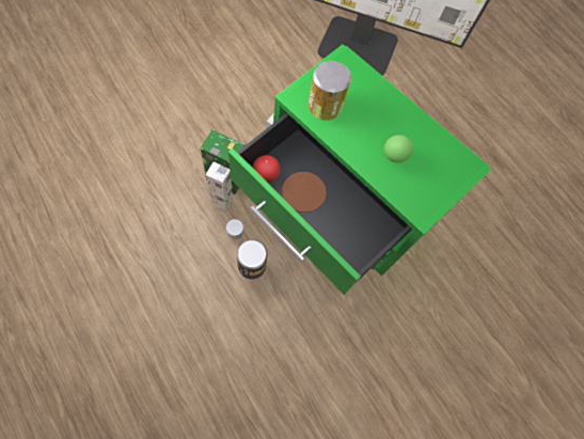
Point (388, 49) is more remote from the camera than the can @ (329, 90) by 59 centimetres.
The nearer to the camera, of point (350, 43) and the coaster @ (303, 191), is the coaster @ (303, 191).
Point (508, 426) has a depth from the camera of 120 centimetres.
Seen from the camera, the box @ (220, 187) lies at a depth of 119 centimetres.
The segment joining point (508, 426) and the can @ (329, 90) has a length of 89 centimetres.
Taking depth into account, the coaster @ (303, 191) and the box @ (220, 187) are 20 centimetres apart.
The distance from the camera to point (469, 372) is 124 centimetres.
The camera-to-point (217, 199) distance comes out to 128 centimetres.
